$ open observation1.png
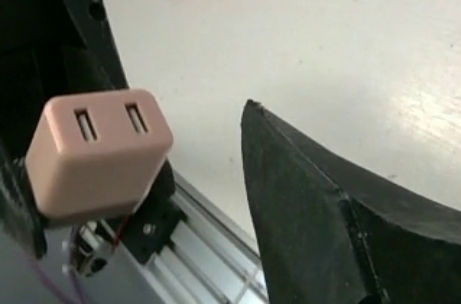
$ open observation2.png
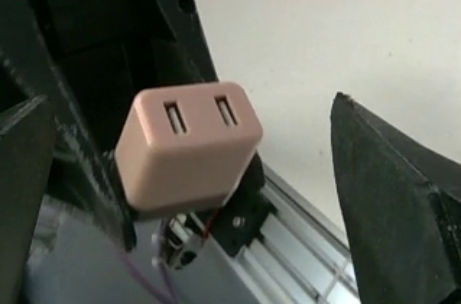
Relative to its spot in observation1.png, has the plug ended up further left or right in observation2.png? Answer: right
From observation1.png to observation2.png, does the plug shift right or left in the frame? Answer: right
